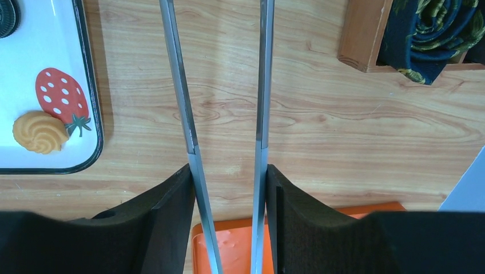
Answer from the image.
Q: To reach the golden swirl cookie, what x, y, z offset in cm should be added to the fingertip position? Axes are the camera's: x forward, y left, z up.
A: (6.9, 17.2, 1.9)
